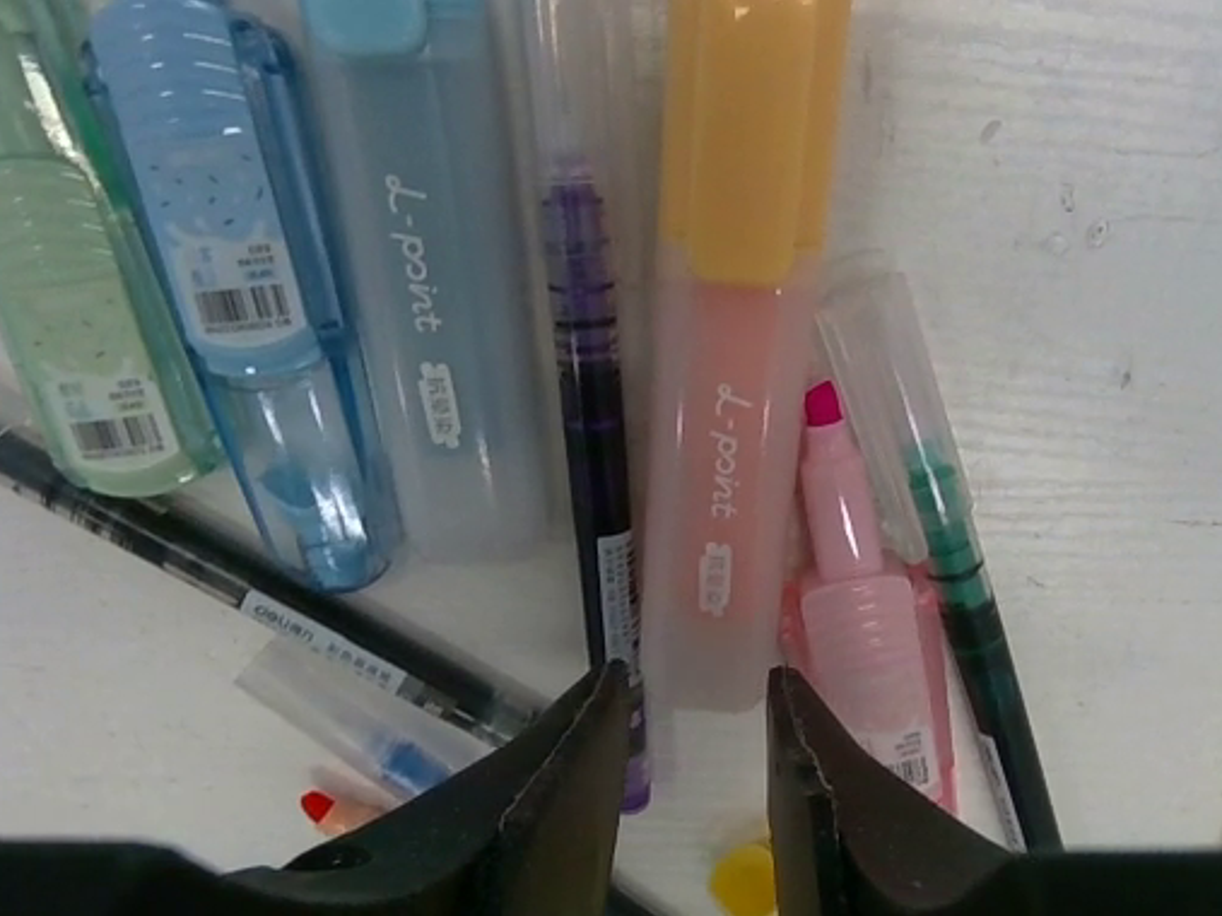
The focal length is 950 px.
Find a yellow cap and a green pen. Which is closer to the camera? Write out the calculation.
Yellow cap: at (753, 61), depth ≈ 11.9 cm
Green pen: at (871, 333), depth ≈ 14.3 cm
Compare the depths: 11.9 < 14.3
Closer to the camera: yellow cap
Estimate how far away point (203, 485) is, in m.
0.159
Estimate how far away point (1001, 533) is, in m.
0.163
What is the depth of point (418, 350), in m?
0.139
